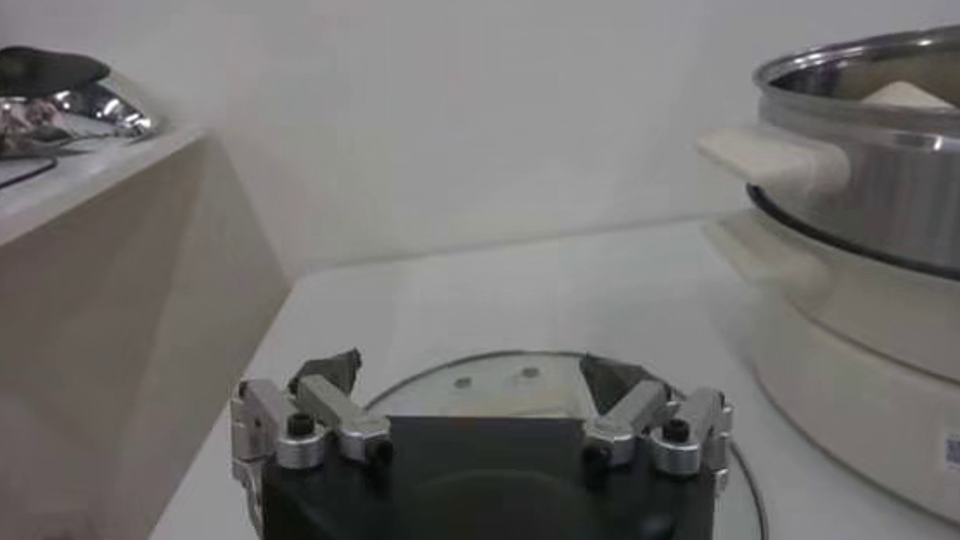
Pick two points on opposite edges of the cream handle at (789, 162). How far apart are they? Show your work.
Actual span ≈ 8.0 cm
Endpoints: (703, 136), (847, 181)
Apparent span = √((847 − 703)² + (181 − 136)²) = 151 px
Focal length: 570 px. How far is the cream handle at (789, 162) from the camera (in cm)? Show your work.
Distance from the camera = focal length × actual span / apparent span = 570 × 8.0 / 151 = 30.2 cm
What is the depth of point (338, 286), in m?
0.660
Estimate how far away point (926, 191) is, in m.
0.245
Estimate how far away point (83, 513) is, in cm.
90.0
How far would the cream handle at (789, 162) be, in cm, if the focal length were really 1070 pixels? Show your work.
Distance from the camera = focal length × actual span / apparent span = 1070 × 8.0 / 151 = 56.7 cm
